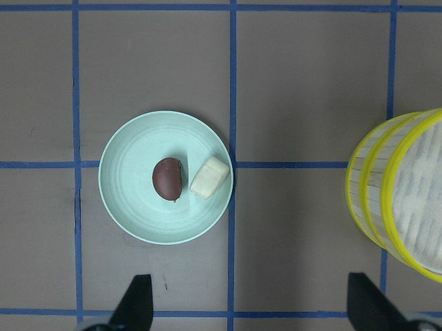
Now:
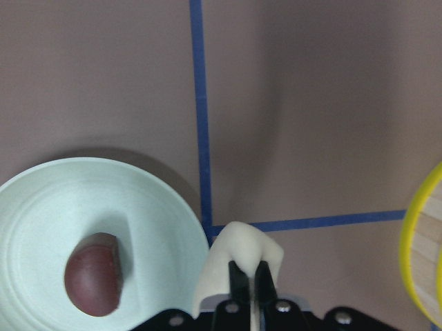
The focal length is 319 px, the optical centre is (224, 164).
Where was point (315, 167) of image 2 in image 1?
[298, 129]
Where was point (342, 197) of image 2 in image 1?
[316, 149]
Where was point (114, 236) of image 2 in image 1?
[179, 161]
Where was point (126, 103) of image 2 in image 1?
[192, 86]
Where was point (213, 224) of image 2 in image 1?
[236, 160]
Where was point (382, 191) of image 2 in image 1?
[341, 147]
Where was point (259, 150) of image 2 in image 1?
[265, 117]
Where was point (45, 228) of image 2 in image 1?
[141, 153]
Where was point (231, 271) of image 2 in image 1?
on the gripper
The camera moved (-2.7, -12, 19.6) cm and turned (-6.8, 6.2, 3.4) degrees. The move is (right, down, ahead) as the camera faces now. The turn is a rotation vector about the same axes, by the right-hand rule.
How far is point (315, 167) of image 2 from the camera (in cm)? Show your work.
Match in image 1: (298, 129)
Lens distortion: small
Without the rotation = (298, 129) rotated by (6.8, -6.2, -3.4) degrees = (260, 88)
Disparity in y = 88 − 167 = -79 px
Pixels from centre = 88 − 164 = -76 px
Depth = (focal length × move down − pixels from centre × move ahead) / disparity = (319 × (-12) − (-76) × 19.6) / (-79) = (-3828 − (-1489.6)) / (-79) = -2338.4 / (-79) = 29.6 cm
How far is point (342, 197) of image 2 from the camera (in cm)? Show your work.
Match in image 1: (316, 149)
Lens distortion: small
Without the rotation = (316, 149) rotated by (6.8, -6.2, -3.4) degrees = (278, 107)
Disparity in y = 107 − 197 = -90 px
Pixels from centre = 107 − 164 = -57 px
Depth = (focal length × move down − pixels from centre × move ahead) / disparity = (319 × (-12) − (-57) × 19.6) / (-90) = (-3828 − (-1117.2)) / (-90) = -2710.8 / (-90) = 30.1 cm
